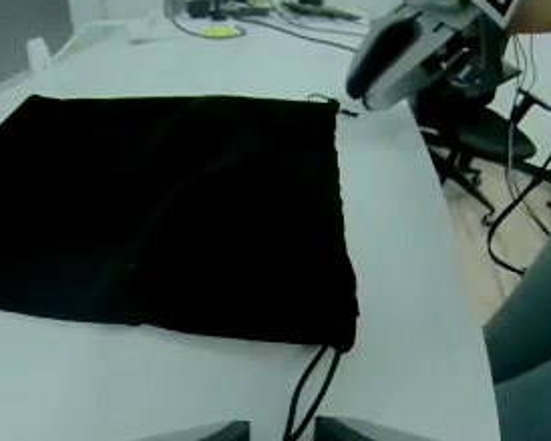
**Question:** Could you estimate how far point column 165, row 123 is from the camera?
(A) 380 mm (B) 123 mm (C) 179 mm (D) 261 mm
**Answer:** D

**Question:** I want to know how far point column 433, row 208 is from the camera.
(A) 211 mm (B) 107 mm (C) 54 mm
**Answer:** A

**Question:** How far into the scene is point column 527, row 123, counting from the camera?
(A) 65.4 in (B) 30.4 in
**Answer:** A

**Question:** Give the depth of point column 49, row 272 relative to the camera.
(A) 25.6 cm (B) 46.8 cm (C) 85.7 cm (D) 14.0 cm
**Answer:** D

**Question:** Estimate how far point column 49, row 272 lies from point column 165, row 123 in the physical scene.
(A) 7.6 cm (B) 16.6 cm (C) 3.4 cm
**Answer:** B

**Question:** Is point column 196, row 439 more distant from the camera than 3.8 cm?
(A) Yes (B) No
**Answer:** A

